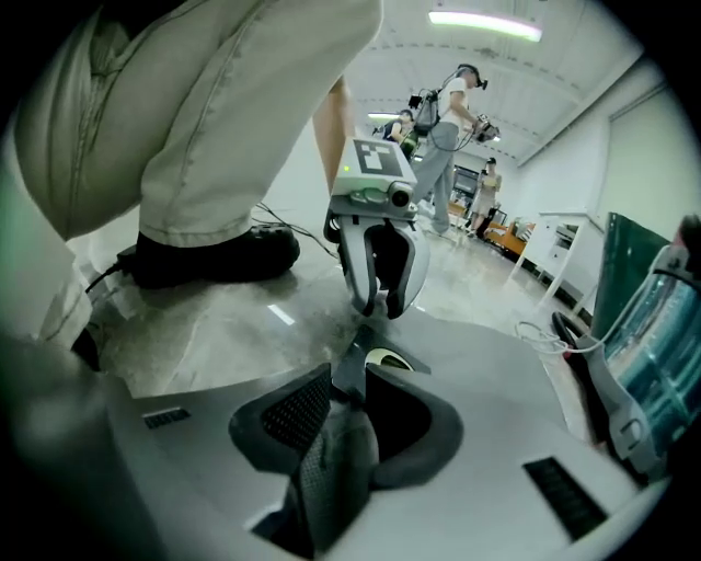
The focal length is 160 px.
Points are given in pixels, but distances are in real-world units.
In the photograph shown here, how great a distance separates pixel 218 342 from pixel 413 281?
0.212 metres

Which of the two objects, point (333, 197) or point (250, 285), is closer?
point (333, 197)

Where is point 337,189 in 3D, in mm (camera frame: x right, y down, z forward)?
(-17, -104, 160)

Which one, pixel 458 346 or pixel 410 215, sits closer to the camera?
pixel 410 215

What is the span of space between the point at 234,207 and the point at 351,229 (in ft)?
0.562

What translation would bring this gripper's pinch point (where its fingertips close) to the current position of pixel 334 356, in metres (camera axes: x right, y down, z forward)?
(-0.014, 0.023, 0.064)

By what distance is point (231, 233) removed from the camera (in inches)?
8.10

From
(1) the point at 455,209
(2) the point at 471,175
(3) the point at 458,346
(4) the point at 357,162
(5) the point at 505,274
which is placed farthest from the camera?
(2) the point at 471,175

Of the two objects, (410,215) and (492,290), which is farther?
(492,290)

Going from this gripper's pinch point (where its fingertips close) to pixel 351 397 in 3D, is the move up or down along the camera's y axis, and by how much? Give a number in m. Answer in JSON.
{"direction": "down", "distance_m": 0.048}

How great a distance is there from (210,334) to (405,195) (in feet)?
0.862

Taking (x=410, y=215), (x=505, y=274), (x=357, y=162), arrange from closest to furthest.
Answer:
(x=357, y=162) < (x=410, y=215) < (x=505, y=274)

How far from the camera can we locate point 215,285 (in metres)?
0.212

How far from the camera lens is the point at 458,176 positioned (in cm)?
430.5

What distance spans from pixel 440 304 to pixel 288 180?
836 millimetres

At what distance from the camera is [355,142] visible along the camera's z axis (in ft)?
0.504

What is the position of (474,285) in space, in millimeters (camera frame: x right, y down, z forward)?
(402, -3, 478)

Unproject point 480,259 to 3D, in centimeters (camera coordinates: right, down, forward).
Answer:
(86.8, -18.7, 96.5)

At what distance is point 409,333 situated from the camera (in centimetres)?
23.1

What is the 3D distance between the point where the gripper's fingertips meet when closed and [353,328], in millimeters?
107

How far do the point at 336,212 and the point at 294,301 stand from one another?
0.136 metres

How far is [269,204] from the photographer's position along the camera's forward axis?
0.696 meters

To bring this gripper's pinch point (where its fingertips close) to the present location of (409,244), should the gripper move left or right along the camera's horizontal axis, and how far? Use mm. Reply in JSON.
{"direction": "right", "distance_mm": 65}

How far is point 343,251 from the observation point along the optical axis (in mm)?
153

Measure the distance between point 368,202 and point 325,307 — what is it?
0.491 feet

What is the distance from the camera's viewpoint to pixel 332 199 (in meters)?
0.169

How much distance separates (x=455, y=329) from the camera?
26.1cm
